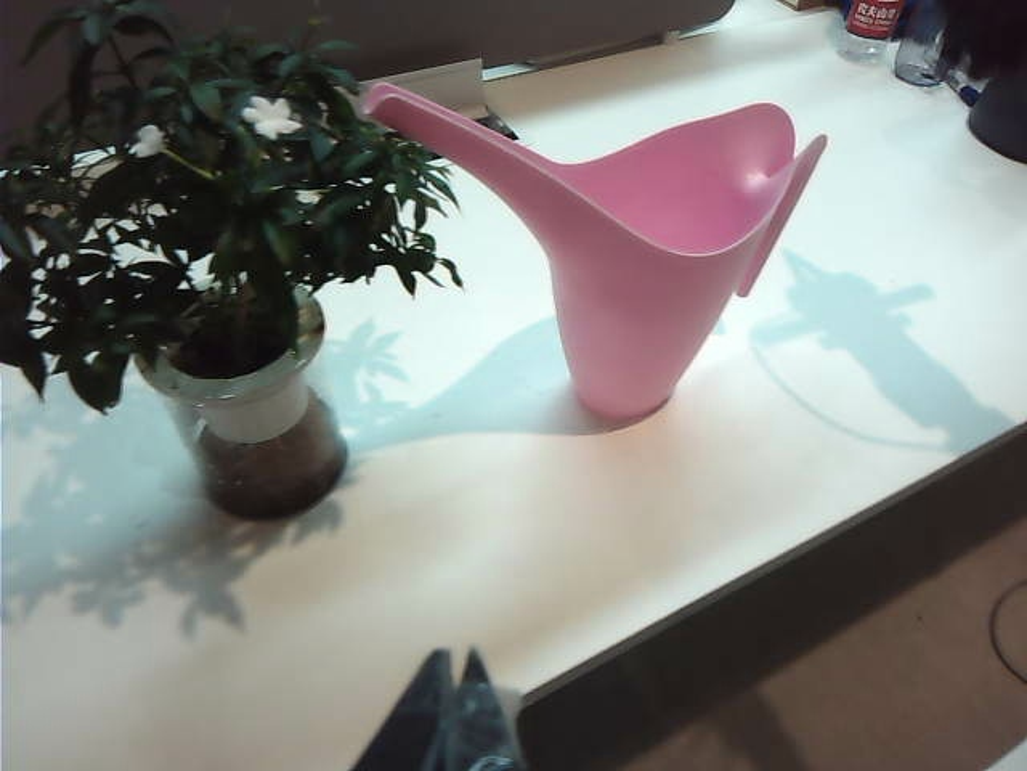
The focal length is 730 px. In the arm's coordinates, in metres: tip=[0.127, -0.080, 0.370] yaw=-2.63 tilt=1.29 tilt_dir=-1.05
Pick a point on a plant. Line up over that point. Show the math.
Plant: at (190, 232)
Going straight down, the gripper lands: below the picture
Error right in the picture ≈ -0.135 m
Error up in the picture ≈ 0.219 m
Picture right, in the arm's axes = (cos(yaw), sin(yaw)) = (cos(-2.63), sin(-2.63)) = (-0.872, -0.490)
Picture up, in the arm's axes = (-sin(yaw), cos(yaw)) = (0.490, -0.872)
Move = error right × picture right + error up × picture up = -0.135 × (-0.872, -0.490) + 0.219 × (0.490, -0.872) = (0.225, -0.125) m
Target = tip + move = (0.127, -0.080) + (0.225, -0.125) = (0.352, -0.205) m
Distance to move = √(0.225² + (-0.125)²) = 0.257 m
Lined up already (within 0.02 m)? 0.257 ≥ 0.02, so no
